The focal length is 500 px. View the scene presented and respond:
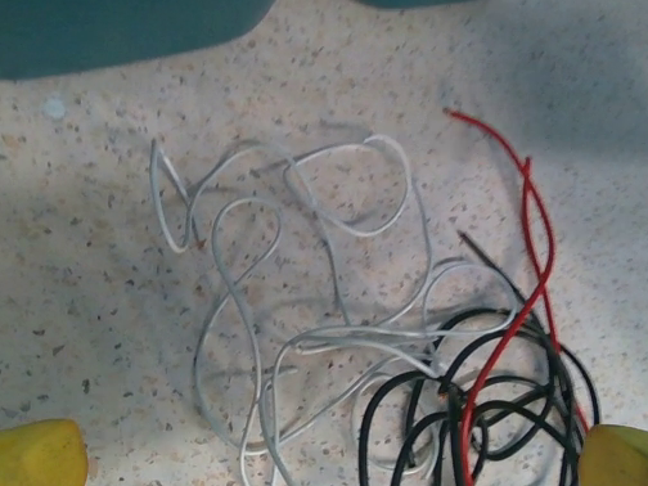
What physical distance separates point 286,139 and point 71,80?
81 millimetres

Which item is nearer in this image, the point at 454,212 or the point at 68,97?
the point at 68,97

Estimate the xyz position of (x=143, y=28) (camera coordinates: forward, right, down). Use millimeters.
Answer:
(156, -55, -66)

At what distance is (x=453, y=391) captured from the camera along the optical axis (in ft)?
0.59

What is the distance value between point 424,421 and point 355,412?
0.03m

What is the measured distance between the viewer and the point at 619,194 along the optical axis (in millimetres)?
298

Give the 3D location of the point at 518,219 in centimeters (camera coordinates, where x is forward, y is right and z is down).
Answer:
(25.6, 9.9, -1.2)

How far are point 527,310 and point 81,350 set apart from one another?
0.17 m

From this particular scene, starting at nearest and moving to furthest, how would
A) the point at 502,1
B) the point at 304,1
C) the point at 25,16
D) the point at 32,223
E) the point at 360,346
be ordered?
the point at 25,16 < the point at 32,223 < the point at 360,346 < the point at 304,1 < the point at 502,1

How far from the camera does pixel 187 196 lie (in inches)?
7.15

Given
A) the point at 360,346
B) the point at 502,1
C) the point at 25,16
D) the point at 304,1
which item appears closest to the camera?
the point at 25,16

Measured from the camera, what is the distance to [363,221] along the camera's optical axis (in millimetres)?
214

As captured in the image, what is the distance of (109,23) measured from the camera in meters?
0.14

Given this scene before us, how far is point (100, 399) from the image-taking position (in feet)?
0.51

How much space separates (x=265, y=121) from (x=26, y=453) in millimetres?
156

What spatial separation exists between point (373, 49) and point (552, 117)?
0.12 m

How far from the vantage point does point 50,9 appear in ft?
0.41

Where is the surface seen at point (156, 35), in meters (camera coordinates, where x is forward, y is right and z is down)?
(0.165, -0.055, -0.067)

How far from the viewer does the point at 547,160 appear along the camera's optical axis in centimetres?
27.7

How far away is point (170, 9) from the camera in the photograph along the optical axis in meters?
0.15

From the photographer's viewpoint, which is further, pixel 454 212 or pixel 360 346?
pixel 454 212

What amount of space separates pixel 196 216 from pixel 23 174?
5.6 centimetres

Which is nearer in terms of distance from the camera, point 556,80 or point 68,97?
point 68,97
